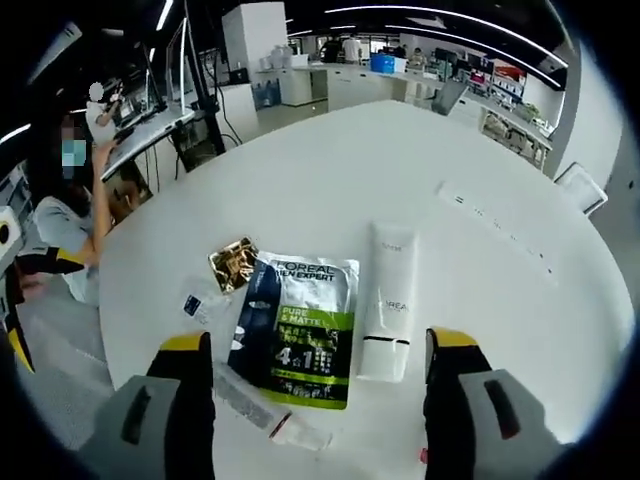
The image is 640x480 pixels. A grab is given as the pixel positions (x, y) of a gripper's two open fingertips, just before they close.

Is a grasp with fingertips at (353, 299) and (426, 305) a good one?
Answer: Yes

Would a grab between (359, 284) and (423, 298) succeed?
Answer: Yes

